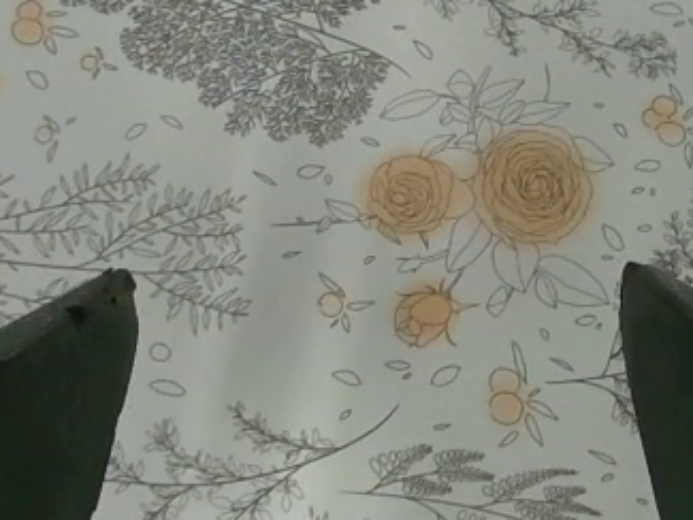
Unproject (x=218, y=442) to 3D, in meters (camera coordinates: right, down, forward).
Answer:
(-0.039, 0.055, 0.263)

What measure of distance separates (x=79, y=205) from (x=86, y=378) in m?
0.158

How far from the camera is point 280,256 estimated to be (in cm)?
27.1

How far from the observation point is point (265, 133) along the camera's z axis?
277mm

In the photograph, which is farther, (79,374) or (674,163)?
(674,163)

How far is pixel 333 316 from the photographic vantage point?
0.879 feet

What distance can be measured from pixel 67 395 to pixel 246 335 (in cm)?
14.7

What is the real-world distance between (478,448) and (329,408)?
0.156 ft

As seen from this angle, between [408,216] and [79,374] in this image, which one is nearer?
[79,374]

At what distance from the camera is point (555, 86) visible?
27.7 cm

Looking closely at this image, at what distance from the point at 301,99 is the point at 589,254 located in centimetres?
10.8

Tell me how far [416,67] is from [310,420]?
0.121 m

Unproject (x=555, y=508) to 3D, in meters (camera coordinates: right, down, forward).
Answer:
(0.064, 0.075, 0.259)

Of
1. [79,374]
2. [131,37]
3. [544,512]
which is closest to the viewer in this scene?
[79,374]

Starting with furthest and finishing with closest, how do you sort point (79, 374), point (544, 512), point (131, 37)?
point (131, 37)
point (544, 512)
point (79, 374)

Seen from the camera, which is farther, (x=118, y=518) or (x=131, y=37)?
(x=131, y=37)

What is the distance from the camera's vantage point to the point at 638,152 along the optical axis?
27.3 centimetres

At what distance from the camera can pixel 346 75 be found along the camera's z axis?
279mm

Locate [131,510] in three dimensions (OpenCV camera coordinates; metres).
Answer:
(-0.064, 0.075, 0.261)

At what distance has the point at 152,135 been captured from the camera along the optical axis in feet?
0.910

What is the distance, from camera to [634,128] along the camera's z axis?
0.900 ft

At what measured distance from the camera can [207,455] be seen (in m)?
0.263

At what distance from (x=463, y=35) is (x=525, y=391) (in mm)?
120
